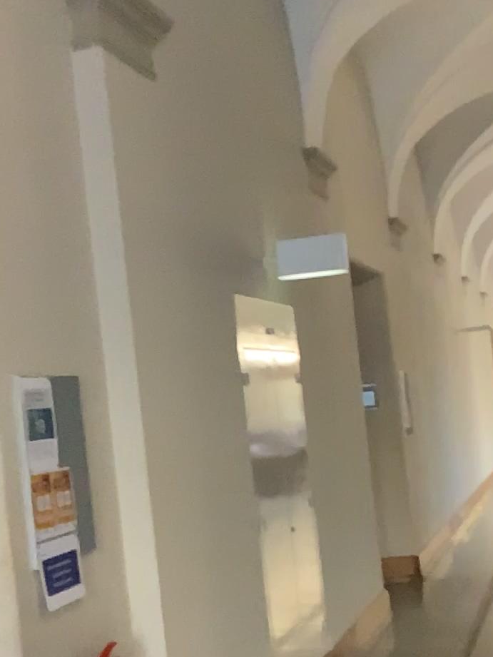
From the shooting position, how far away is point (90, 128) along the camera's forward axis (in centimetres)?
408

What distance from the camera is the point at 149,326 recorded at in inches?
170

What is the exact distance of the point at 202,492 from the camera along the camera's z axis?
15.1 ft

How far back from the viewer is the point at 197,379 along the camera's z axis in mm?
4710

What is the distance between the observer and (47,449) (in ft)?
11.5

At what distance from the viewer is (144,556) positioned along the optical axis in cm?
408
